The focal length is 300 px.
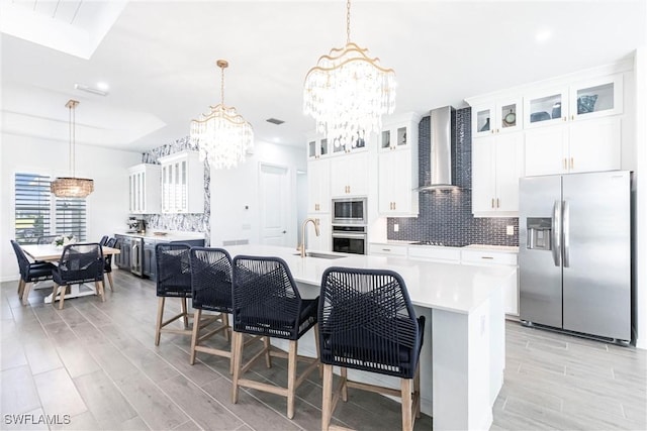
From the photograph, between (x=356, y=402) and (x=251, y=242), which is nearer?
(x=356, y=402)

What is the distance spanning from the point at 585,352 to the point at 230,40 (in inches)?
172

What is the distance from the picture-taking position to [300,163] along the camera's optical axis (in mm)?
7465

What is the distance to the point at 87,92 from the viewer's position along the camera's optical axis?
387 centimetres

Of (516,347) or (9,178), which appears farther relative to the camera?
(9,178)

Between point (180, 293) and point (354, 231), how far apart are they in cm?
292

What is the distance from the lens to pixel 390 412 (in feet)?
6.52

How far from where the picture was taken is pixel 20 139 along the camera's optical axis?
6.09 m

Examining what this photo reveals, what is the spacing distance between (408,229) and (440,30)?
3045 millimetres

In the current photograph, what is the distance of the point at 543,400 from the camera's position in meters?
2.13

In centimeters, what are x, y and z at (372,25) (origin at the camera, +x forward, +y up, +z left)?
(252, 157, -41)

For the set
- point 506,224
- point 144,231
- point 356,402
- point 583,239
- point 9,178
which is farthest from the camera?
point 144,231

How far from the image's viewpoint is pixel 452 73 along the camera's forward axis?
3.35 m

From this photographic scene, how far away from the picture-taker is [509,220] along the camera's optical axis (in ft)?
13.2

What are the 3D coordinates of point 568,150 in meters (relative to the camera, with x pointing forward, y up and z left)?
(3.44, 0.73, -2.78)

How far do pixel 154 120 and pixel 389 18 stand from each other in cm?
503

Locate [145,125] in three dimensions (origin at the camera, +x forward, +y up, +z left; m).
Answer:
(6.07, 1.80, 3.57)

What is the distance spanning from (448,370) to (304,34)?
272 cm

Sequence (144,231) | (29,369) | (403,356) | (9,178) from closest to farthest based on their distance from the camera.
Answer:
(403,356), (29,369), (9,178), (144,231)

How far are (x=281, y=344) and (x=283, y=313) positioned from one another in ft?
3.98

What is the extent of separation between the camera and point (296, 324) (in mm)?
1892

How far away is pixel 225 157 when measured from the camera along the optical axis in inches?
134
